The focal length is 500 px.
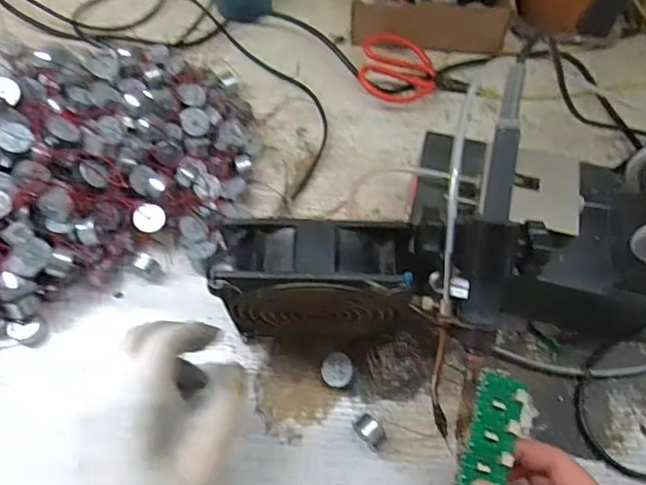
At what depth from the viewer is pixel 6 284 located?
1.173ft

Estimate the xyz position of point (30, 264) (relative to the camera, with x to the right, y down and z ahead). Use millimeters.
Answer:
(-212, 16, 366)

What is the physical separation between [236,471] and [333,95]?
1.153ft

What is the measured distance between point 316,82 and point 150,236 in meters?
0.232

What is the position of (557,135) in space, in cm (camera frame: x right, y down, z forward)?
(22.8, -10.4, 49.1)

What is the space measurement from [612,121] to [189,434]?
47.1 centimetres

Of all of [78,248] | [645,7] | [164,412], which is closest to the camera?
[164,412]

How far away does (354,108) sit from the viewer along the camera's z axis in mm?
502

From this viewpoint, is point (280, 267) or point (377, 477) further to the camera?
point (377, 477)

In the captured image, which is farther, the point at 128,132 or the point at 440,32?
the point at 440,32

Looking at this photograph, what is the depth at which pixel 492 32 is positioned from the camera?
51.0 centimetres

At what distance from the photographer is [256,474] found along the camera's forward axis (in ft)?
1.145

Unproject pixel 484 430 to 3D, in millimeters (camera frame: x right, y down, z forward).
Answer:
(102, 119, 320)

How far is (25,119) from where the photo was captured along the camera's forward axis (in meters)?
0.397

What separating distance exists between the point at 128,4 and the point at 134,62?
127mm

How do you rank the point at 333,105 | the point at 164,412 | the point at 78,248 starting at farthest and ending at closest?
the point at 333,105
the point at 78,248
the point at 164,412

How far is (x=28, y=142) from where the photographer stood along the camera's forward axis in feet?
1.253

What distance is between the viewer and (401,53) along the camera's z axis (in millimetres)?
533

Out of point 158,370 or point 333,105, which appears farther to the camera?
point 333,105

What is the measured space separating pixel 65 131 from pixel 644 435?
490mm

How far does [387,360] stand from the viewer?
1.274 feet

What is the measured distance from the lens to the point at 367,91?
50.4cm

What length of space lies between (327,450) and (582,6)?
1.655 feet
